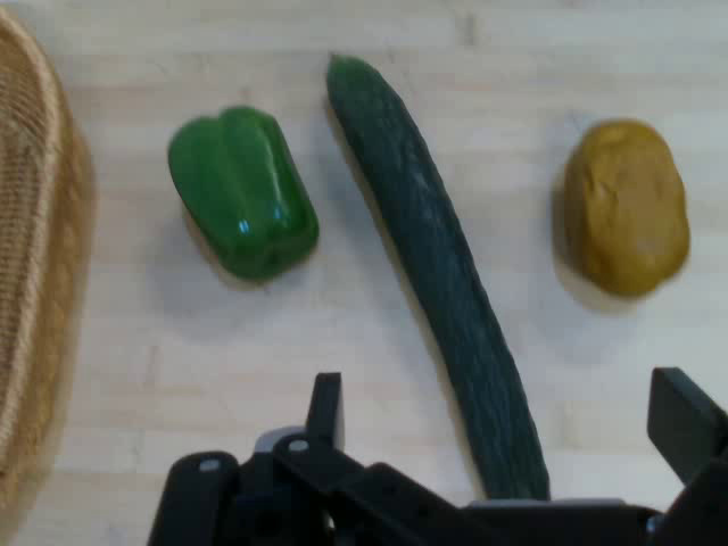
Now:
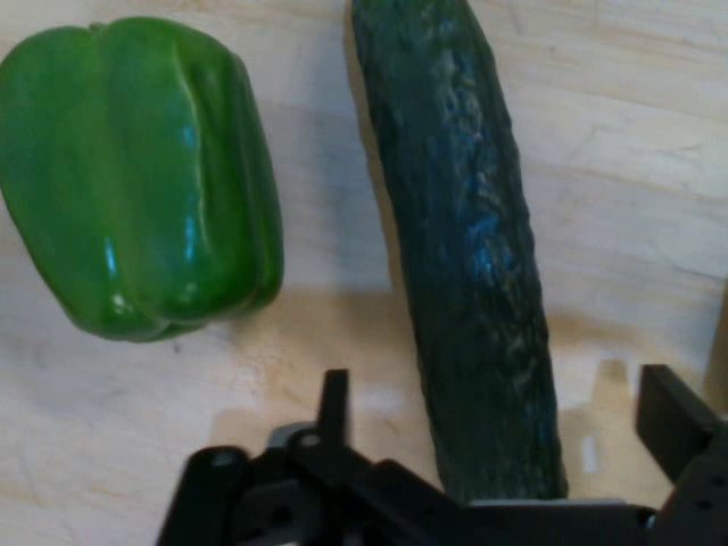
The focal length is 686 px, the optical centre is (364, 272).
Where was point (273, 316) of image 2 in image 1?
[315, 261]
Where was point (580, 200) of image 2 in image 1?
[465, 169]
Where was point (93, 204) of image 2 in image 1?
[227, 190]
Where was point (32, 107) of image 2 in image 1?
[190, 154]
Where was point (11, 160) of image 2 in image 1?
[183, 180]
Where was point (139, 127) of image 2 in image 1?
[244, 153]
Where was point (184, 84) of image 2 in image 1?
[261, 132]
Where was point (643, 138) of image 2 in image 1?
[489, 133]
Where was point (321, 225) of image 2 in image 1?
[332, 209]
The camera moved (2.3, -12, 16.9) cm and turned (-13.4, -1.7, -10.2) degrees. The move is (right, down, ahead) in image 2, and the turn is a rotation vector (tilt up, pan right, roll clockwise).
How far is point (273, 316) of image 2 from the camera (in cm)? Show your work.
Match in image 1: (315, 261)
Lens distortion: small
Corrected for the turn = (315, 261) rotated by (13.4, 1.7, 10.2) degrees = (352, 91)
Parallax in y = 91 - 316 = -225 px
Pixels from centre = 91 - 272 = -181 px
Depth = (focal length * move down - pixels from centre * move ahead) / parallax = (686 * (-12) - (-181) * 16.9) / (-225) = (-8232 - (-3058.9)) / (-225) = -5173.1 / (-225) = 23.0 cm
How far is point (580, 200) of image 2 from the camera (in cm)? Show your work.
Match in image 1: (465, 169)
Lens distortion: small
Corrected for the turn = (465, 169) rotated by (13.4, 1.7, 10.2) degrees = (526, 19)
Parallax in y = 19 - 200 = -181 px
Pixels from centre = 19 - 272 = -253 px
Depth = (focal length * move down - pixels from centre * move ahead) / parallax = (686 * (-12) - (-253) * 16.9) / (-181) = (-8232 - (-4275.7)) / (-181) = -3956.3 / (-181) = 21.9 cm
